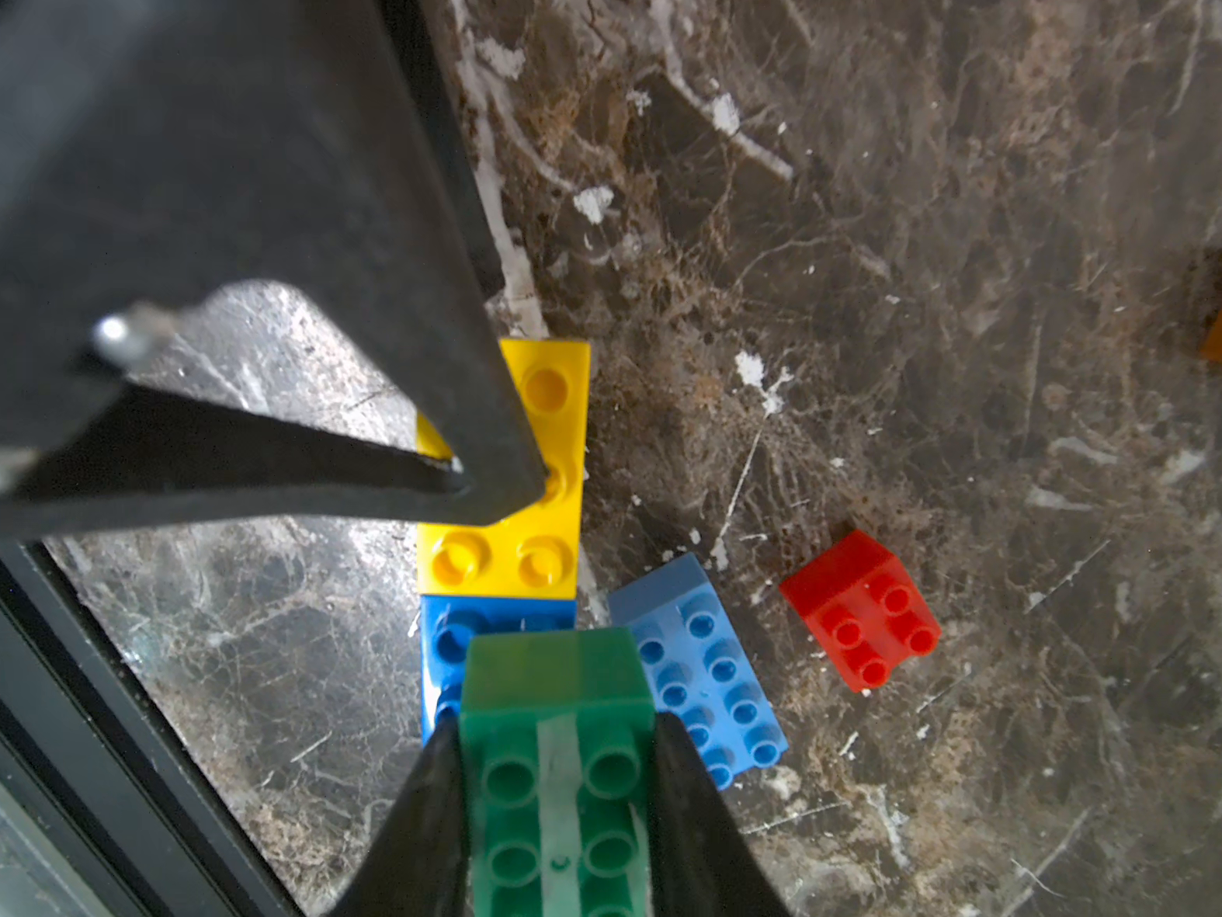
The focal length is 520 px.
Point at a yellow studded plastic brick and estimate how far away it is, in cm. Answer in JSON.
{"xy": [510, 559], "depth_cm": 10.2}
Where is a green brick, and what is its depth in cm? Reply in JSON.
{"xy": [557, 698], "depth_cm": 8.5}
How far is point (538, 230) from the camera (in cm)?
14.3
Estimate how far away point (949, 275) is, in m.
0.150
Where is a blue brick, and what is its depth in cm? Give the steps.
Location: (702, 679)
Edges: (647, 574), (747, 768)
Size in pixels = √((747 - 647)² + (768 - 574)²) = 218 px
True size ≈ 6.6 cm
Distance from the camera = focal length · true size / size in pixels = 520 · 6.6 / 218 = 15.7 cm
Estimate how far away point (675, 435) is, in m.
0.159
